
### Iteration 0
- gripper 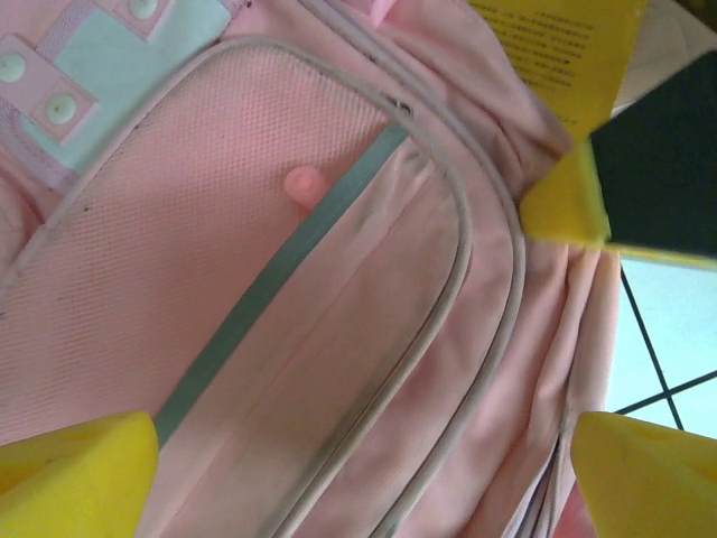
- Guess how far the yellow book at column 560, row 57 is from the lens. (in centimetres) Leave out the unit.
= 27.9
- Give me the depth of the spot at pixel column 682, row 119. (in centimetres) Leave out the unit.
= 12.2
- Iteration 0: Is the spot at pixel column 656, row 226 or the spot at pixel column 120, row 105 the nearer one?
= spot at pixel column 656, row 226

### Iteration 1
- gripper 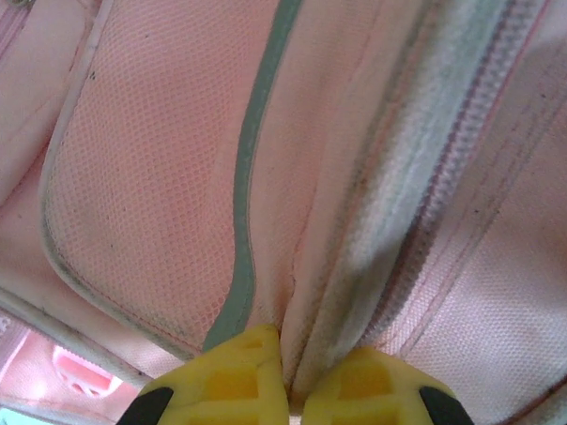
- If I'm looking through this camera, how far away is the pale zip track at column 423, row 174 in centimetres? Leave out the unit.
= 6.5

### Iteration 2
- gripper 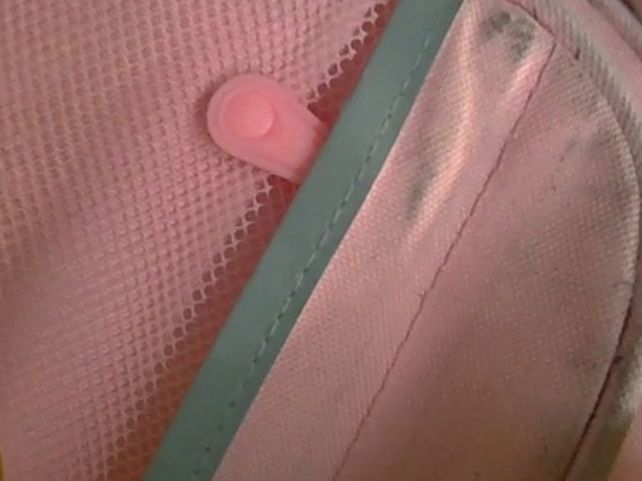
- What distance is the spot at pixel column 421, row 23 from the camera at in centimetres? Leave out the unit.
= 10.7
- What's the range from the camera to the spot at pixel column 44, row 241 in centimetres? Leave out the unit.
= 11.1
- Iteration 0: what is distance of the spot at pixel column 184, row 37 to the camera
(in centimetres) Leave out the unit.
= 19.9

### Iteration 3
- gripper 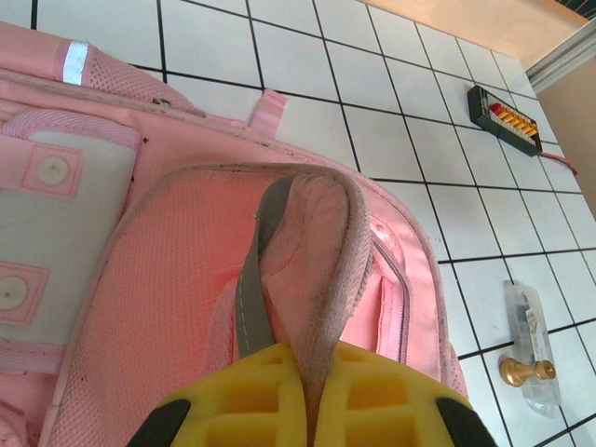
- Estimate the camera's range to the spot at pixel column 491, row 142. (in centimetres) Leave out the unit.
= 56.2
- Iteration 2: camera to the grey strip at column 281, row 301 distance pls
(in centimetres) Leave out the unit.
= 10.7
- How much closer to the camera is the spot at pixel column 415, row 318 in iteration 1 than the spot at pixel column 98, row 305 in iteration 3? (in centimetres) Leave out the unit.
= 11.9
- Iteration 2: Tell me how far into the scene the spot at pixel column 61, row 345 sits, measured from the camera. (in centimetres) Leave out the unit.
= 11.0
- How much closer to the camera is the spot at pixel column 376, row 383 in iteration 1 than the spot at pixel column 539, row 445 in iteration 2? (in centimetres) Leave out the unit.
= 3.9
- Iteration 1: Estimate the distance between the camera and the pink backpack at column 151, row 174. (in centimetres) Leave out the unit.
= 10.8
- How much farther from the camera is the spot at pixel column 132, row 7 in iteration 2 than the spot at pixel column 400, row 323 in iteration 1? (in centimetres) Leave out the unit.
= 2.6
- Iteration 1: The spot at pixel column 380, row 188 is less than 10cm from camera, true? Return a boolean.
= True
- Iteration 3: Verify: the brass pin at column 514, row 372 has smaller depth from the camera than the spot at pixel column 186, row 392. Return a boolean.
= False
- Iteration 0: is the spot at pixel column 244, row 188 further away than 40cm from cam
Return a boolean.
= False
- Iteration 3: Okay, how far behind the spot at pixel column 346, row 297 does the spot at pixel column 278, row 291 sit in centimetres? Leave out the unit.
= 2.3
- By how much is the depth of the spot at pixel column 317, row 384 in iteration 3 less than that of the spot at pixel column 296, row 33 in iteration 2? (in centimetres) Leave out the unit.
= 4.0
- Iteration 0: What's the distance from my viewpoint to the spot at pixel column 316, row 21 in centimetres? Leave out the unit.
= 19.6
